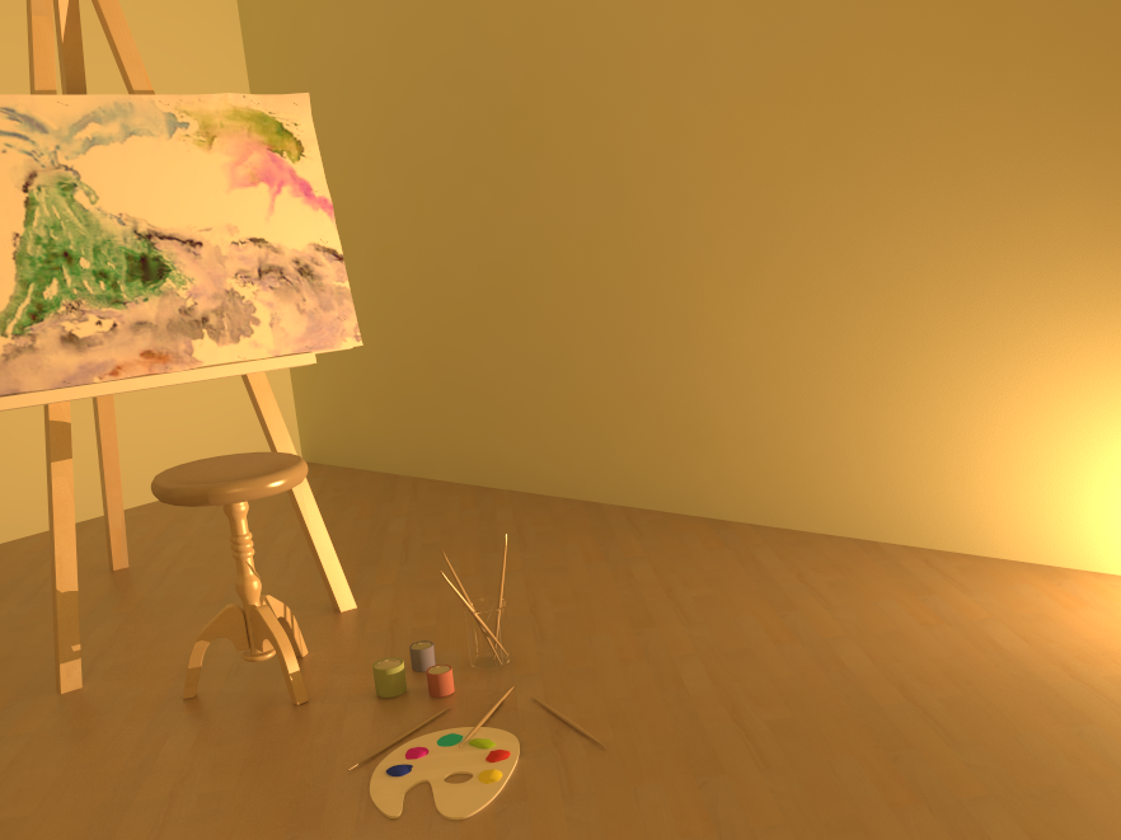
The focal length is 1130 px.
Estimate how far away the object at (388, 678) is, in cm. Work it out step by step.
Opposite edges: (390, 658), (390, 698)
Actual span ~ 9.5 cm
Span in the image = 698 - 658 = 40 px
Depth = focal length * actual span / span in the image = 1130 * 9.5 / 40 = 268.4 cm
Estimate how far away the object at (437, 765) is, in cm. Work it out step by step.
Opposite edges: (370, 777), (512, 774)
Actual span ~ 28.9 cm
Span in the image = sqrt((512 - 370)**2 + (777 - 774)**2) = 142 px
Depth = focal length * actual span / span in the image = 1130 * 28.9 / 142 = 230.0 cm
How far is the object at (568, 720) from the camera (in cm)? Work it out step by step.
Opposite edges: (533, 698), (604, 747)
Actual span ~ 19.0 cm
Span in the image = sqrt((604 - 533)**2 + (747 - 698)**2) = 86 px
Depth = focal length * actual span / span in the image = 1130 * 19.0 / 86 = 249.7 cm
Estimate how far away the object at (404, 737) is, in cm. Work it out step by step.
Opposite edges: (348, 771), (447, 709)
Actual span ~ 25.5 cm
Span in the image = sqrt((447 - 348)**2 + (771 - 709)**2) = 117 px
Depth = focal length * actual span / span in the image = 1130 * 25.5 / 117 = 246.3 cm
